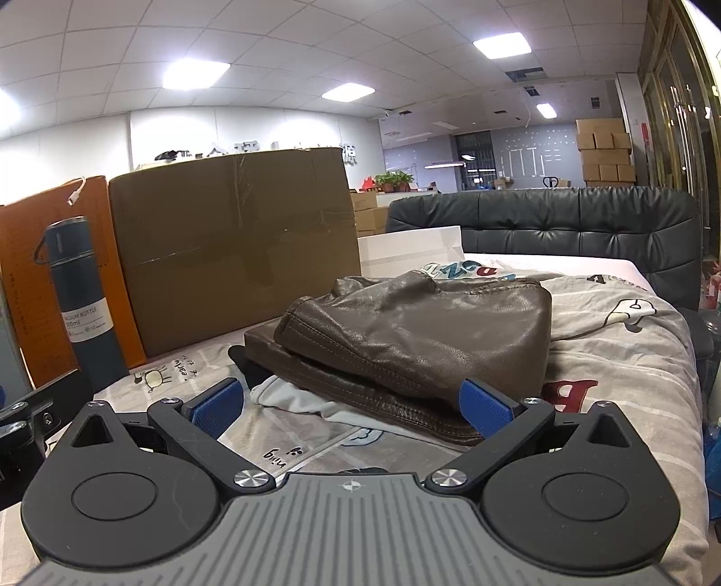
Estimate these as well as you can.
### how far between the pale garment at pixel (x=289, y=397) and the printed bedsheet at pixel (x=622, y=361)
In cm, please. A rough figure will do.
27 cm.

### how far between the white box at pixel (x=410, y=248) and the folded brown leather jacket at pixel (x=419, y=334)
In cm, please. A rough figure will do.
47 cm.

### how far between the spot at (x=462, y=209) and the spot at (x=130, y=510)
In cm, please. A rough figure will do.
179 cm.

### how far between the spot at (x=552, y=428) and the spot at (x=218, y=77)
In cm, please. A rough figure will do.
403 cm.

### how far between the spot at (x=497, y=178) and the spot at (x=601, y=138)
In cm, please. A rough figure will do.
298 cm.

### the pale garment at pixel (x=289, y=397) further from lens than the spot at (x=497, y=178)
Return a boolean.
False

